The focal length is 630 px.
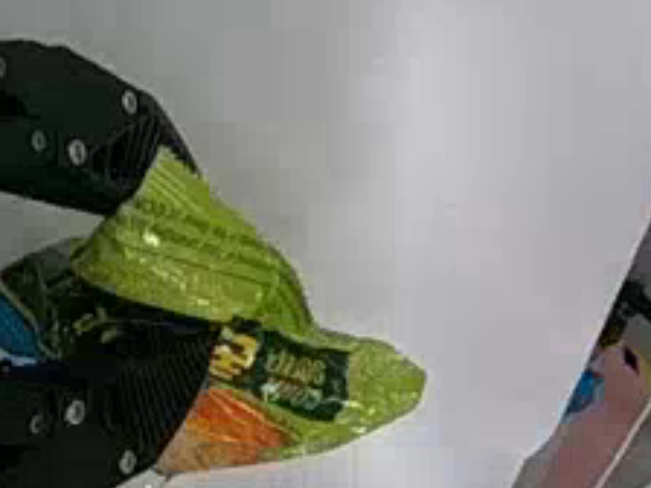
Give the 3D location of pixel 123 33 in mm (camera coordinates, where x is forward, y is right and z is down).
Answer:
(225, -66, -70)

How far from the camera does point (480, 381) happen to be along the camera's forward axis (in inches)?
20.16

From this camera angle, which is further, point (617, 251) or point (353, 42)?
point (617, 251)

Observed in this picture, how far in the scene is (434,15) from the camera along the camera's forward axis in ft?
0.898

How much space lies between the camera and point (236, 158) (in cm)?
27.3

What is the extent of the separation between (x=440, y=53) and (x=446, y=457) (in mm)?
413

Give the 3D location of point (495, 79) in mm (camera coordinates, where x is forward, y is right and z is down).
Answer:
(313, 86, -82)

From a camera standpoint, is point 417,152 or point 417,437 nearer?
point 417,152

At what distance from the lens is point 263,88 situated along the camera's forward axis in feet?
0.849

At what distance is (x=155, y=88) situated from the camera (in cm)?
24.1

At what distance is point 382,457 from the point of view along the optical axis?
50.7 centimetres

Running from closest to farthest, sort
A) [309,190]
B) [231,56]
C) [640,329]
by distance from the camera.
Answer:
1. [231,56]
2. [309,190]
3. [640,329]

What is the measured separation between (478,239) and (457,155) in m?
0.076

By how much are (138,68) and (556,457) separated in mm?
3594

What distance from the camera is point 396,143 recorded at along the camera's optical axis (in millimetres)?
309

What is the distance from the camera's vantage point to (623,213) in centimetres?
45.7

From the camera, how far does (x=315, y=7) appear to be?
24.9 centimetres

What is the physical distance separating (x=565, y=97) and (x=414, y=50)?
117 mm

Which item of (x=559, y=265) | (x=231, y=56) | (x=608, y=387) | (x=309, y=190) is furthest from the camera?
(x=608, y=387)

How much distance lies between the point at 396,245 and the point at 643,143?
0.200m

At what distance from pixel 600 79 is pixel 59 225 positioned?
29.0 centimetres

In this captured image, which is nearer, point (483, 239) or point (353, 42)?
point (353, 42)

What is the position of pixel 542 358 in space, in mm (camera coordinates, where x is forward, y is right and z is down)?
(539, 193, 103)
